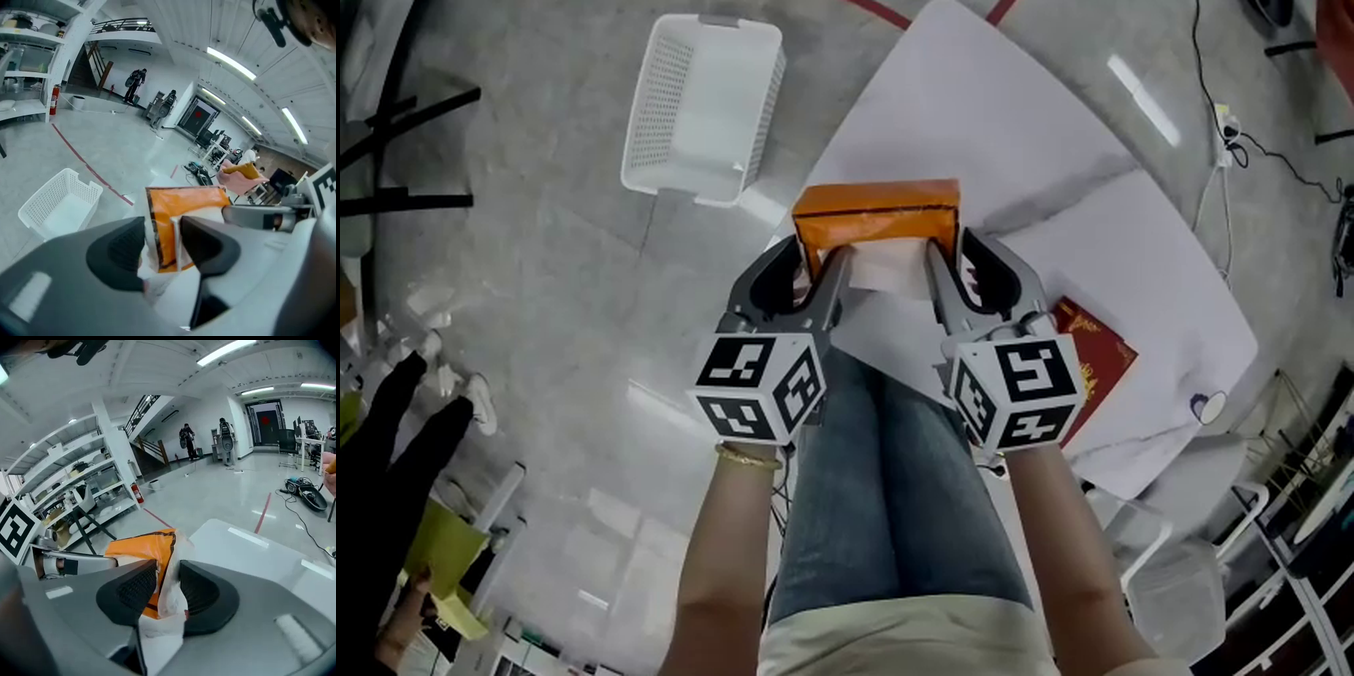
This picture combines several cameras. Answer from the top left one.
Q: Which is at a greater distance from the camera, the spot at (197, 98) or the spot at (118, 137)?
A. the spot at (118, 137)
B. the spot at (197, 98)
A: B
Q: How far is the spot at (166, 145) from where the picture was taken?
A. 5.00 m
B. 2.36 m
C. 0.52 m
D. 1.11 m
A: B
Q: Need depth of the spot at (232, 106) from the camera.
A. 6.12 m
B. 2.08 m
C. 3.57 m
D. 1.21 m
A: C
Q: In three-dimensional space, how far apart are the spot at (118, 137) and the spot at (197, 98)?
A. 29.51 m
B. 17.11 m
C. 5.76 m
D. 9.93 m
A: C
